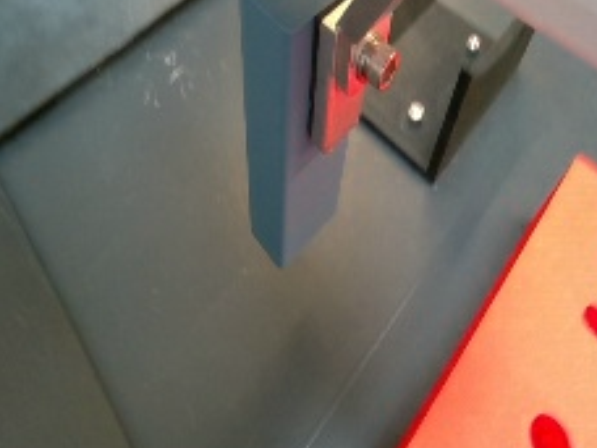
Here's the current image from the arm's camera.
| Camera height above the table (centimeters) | 22.2 |
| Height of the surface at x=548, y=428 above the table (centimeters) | 4.9 |
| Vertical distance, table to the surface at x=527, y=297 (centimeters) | 5.0 |
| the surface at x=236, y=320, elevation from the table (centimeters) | 0.0 |
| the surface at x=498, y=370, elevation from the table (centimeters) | 5.0 |
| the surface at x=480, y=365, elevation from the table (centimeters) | 5.0 |
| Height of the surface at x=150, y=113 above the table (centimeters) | 0.0 |
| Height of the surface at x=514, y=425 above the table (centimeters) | 5.0 |
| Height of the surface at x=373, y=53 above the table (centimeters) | 14.0 |
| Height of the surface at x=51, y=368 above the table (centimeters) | 2.2 |
